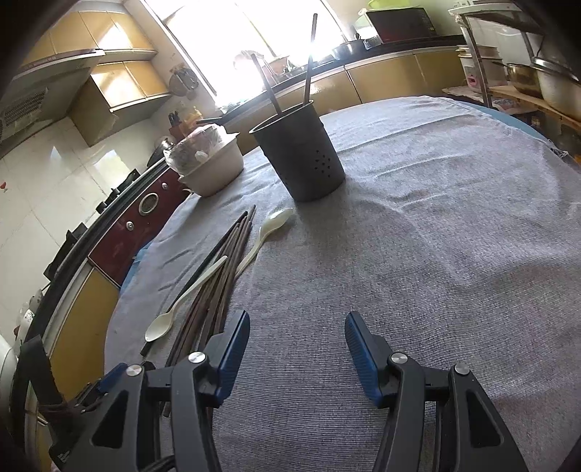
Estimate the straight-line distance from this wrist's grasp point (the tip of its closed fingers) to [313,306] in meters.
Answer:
0.029

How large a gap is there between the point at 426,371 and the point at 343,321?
2.80 inches

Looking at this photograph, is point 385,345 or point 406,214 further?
point 406,214

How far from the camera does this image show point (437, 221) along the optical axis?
146mm

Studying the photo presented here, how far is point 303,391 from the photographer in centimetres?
11.5

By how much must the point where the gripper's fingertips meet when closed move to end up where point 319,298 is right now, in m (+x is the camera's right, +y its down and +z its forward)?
(0.016, -0.006, 0.028)

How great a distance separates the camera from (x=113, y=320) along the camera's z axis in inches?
13.25

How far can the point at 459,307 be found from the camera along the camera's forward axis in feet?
0.330

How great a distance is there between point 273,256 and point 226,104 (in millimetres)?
1755

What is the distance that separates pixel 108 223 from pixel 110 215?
0.027m

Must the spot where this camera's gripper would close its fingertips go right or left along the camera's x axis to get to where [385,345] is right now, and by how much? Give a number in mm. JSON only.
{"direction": "right", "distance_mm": 37}

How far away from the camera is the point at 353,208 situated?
206 mm

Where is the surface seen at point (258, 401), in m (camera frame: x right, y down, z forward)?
(-0.023, 0.095, 0.122)

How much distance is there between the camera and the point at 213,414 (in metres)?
0.125

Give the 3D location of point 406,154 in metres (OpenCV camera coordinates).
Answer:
(0.137, -0.124, 0.229)

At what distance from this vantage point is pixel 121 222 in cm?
49.7

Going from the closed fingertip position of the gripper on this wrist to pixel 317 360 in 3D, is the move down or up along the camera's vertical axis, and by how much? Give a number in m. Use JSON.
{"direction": "down", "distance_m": 0.027}

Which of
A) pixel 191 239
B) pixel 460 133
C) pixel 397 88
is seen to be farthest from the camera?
pixel 397 88

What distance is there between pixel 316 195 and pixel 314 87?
1.005 metres

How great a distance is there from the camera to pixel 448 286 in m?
0.112

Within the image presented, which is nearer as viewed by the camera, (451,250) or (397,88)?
(451,250)

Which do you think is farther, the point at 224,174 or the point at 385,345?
the point at 224,174

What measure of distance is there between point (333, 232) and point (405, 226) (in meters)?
0.064

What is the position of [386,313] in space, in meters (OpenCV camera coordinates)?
(0.056, 0.035, 0.124)

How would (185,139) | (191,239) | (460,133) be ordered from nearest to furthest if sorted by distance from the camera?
1. (460,133)
2. (191,239)
3. (185,139)

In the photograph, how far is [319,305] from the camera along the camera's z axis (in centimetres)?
15.4

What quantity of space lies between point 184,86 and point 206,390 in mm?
1952
